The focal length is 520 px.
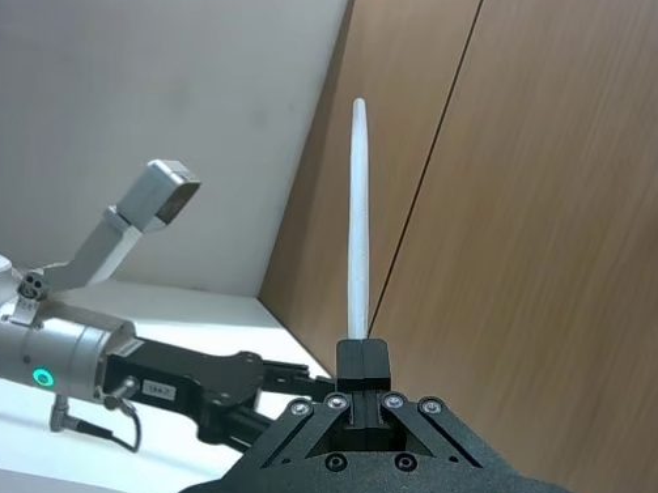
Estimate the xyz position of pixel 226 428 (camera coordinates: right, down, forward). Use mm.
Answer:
(-67, 119, 339)

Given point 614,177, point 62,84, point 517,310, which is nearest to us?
point 614,177

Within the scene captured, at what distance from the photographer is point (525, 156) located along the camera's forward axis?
58.2 cm

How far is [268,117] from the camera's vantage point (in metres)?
1.002

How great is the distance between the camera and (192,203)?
3.265 ft

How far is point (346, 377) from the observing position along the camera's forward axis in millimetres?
155

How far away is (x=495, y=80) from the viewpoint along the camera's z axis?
2.103 feet

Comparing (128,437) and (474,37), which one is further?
(474,37)

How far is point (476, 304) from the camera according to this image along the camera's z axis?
0.602 metres

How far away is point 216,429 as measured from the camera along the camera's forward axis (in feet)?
1.115

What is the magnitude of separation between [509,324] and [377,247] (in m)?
0.269

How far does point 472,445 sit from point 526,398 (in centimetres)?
43.8

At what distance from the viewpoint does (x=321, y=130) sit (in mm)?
1006

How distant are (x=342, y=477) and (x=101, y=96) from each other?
90.8cm

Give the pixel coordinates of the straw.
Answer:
(357, 225)

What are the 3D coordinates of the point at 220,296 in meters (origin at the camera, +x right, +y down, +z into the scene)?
(-0.221, 0.101, 1.054)

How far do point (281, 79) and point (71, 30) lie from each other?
36.8 cm

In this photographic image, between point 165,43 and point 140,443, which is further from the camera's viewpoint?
point 165,43
